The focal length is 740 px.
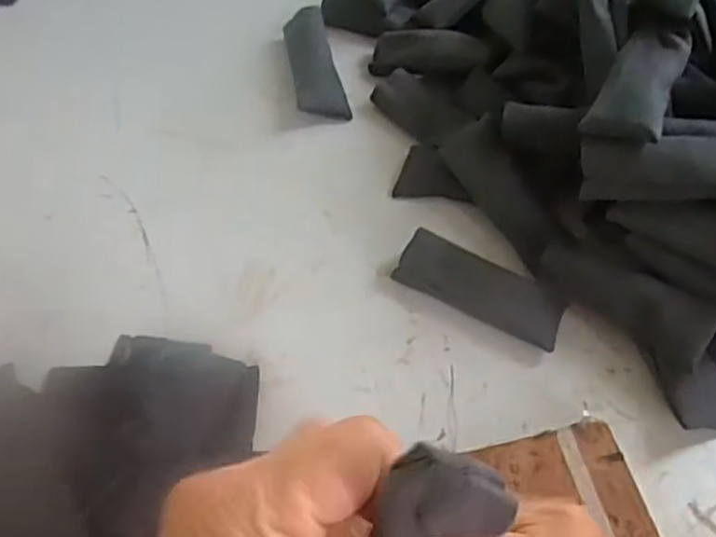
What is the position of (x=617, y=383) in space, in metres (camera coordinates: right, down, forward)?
(0.152, 0.067, 0.425)

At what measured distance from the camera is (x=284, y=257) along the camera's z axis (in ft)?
1.560

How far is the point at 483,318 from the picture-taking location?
447 mm

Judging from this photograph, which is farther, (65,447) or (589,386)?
(589,386)

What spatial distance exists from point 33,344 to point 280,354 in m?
0.141

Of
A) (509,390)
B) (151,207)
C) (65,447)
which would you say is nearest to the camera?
(65,447)

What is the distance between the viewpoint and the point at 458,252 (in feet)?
1.463

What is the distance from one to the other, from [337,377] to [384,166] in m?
0.169

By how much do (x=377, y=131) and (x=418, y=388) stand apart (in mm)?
208

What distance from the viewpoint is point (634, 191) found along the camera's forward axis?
40.3 centimetres

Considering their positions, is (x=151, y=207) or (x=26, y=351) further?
(x=151, y=207)

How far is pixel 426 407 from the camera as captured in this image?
41.3cm

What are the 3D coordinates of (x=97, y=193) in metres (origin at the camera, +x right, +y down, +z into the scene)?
(-0.176, -0.051, 0.505)

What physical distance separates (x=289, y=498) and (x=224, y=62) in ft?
1.624

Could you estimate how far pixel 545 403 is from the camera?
16.33 inches

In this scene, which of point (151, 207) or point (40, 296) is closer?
point (40, 296)

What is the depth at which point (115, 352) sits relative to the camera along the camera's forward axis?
1.399 feet

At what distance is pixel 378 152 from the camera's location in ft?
1.729

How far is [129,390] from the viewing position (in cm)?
40.6

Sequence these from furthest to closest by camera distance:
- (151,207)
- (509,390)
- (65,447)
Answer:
1. (151,207)
2. (509,390)
3. (65,447)

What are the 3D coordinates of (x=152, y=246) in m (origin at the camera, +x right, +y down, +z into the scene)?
(-0.132, -0.014, 0.478)

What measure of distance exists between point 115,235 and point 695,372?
0.362 m

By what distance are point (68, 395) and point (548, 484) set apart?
25.9cm
